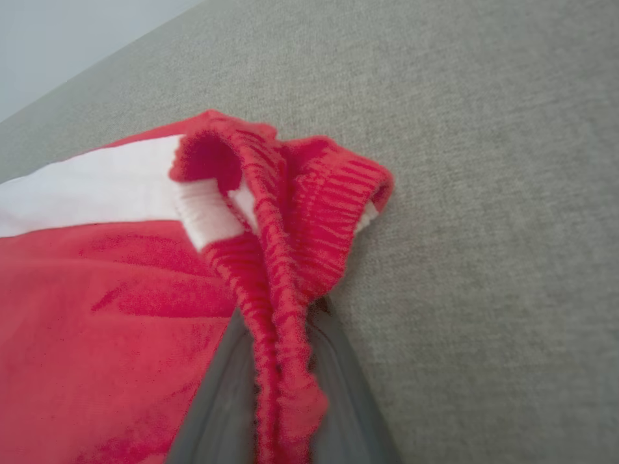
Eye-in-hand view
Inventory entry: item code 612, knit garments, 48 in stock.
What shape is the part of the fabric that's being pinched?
It is bunched into a narrow, ribbed fold that loops over at the top.
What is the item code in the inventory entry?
612
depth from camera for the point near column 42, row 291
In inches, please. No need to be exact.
Approximately 5in
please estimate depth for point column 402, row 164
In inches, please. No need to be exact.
Approximately 4in
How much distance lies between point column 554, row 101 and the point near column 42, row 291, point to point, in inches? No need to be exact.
Approximately 7in
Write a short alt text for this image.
Gripper pinching a striped garment
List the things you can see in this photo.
Red and white fabric, dark gripper fingers, grey textured surface
